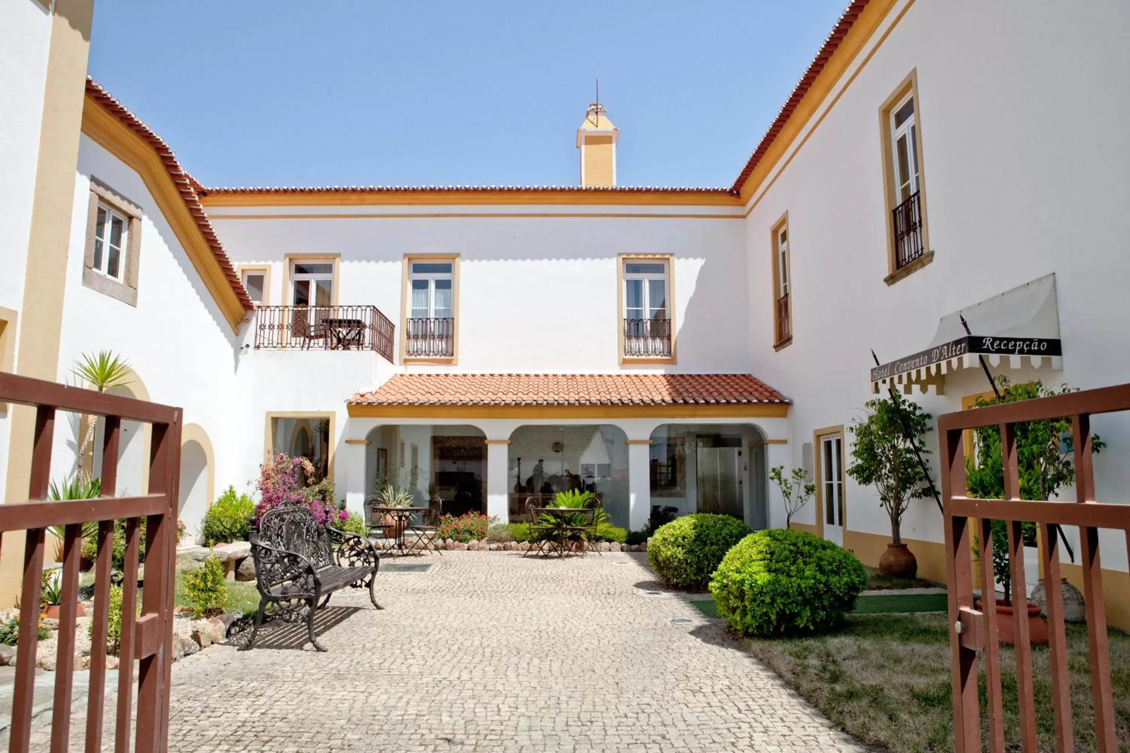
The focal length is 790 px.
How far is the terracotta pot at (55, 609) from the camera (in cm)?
725.8
